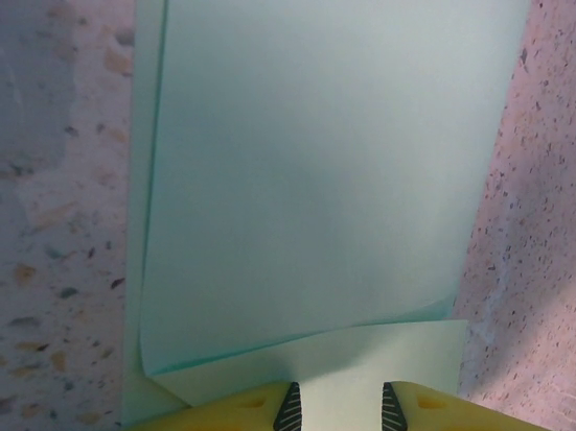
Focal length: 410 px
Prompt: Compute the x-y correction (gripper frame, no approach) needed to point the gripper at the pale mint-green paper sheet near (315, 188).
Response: 0.5 centimeters left, 4.7 centimeters up

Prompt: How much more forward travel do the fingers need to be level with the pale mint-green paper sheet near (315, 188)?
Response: 1.1 centimeters

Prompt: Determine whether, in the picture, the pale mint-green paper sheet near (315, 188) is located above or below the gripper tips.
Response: above

